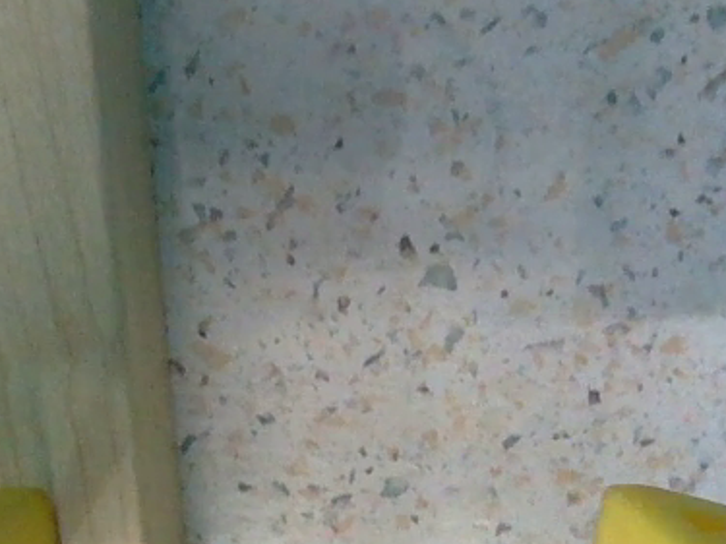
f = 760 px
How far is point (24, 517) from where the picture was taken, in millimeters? Point (24, 517) sits about 83 mm away.
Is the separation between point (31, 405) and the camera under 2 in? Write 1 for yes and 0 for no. 0
